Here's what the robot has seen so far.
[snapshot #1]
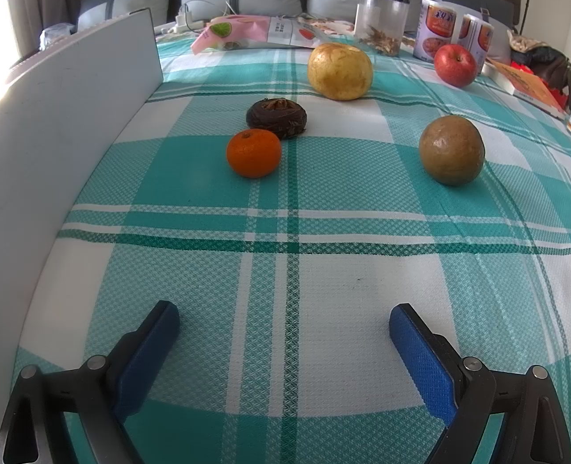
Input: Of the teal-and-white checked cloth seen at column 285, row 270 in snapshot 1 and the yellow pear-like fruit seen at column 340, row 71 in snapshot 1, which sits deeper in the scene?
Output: The yellow pear-like fruit
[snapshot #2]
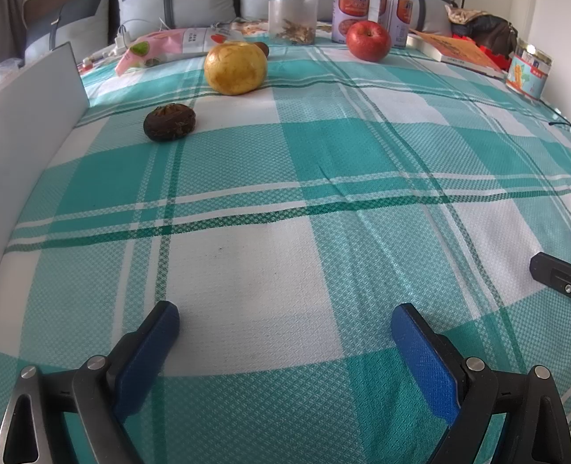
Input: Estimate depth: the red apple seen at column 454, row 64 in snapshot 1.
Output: Approximately 26.9 centimeters
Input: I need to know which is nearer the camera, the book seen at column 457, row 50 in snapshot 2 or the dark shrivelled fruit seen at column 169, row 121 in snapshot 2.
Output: The dark shrivelled fruit
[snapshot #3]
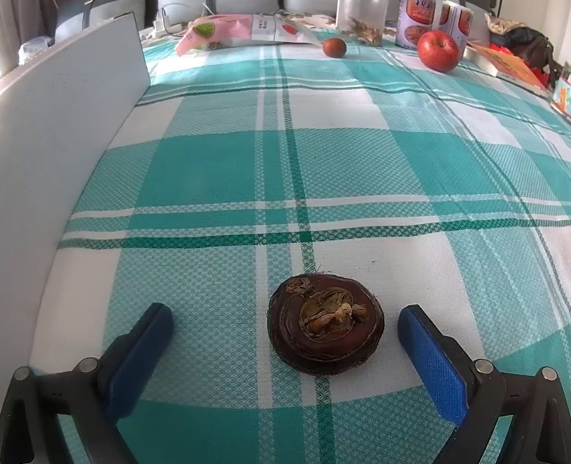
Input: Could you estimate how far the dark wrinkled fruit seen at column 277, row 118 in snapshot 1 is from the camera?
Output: Approximately 17.4 centimeters
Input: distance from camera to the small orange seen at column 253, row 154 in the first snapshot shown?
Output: Approximately 14.8 centimeters
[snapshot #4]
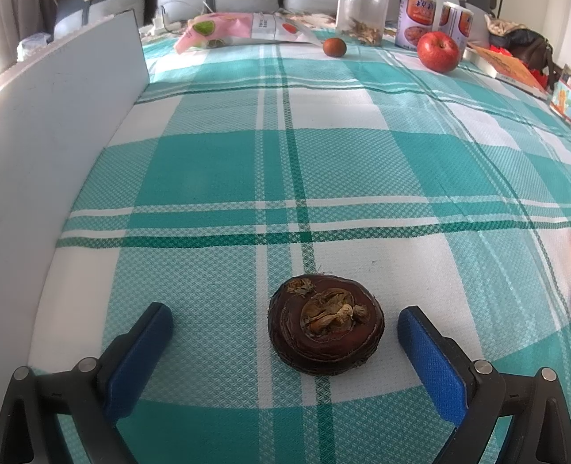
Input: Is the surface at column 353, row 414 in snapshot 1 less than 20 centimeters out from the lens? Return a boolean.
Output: True
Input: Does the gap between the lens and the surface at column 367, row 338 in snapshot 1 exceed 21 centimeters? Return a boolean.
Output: False
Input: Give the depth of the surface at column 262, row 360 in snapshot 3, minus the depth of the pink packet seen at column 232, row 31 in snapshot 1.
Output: -21.1 centimeters
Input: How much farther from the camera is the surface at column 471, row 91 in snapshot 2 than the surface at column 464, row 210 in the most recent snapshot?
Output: 15.3 centimeters
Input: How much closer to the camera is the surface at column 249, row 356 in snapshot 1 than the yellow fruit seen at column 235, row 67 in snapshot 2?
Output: 11.1 centimeters
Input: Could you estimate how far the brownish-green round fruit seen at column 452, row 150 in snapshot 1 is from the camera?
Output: Approximately 14.0 centimeters
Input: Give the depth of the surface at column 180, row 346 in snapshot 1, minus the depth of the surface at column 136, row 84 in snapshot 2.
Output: -18.5 centimeters
